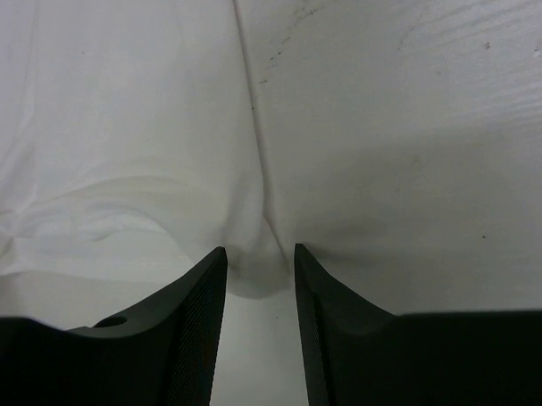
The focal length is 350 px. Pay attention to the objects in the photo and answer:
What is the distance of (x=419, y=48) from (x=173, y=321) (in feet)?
0.340

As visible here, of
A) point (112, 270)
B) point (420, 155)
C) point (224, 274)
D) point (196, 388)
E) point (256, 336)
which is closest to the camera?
point (196, 388)

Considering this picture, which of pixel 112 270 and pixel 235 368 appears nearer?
pixel 235 368

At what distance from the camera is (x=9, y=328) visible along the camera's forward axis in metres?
0.034

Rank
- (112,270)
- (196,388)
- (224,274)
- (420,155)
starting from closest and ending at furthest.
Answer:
1. (196,388)
2. (420,155)
3. (224,274)
4. (112,270)

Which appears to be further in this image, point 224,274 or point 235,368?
point 235,368

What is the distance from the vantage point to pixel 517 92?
3.84 inches

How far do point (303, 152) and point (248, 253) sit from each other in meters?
0.056

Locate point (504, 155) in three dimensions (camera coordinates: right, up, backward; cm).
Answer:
(6.9, 1.4, -10.3)

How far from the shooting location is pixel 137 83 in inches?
6.83

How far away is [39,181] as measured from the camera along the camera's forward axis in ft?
0.801

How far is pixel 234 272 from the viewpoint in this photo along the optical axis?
0.172 meters

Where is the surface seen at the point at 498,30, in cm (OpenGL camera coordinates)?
(6.3, 4.7, -9.6)

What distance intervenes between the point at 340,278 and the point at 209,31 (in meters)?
0.115

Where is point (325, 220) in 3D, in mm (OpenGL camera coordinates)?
(22, -7, -140)

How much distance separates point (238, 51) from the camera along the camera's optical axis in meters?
0.140

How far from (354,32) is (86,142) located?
167mm

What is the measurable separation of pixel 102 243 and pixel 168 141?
0.102 m

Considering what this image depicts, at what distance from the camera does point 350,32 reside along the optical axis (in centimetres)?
11.6

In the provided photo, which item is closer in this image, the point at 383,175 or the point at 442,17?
the point at 442,17

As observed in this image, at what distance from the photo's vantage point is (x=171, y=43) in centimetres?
15.6

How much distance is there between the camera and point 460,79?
104mm
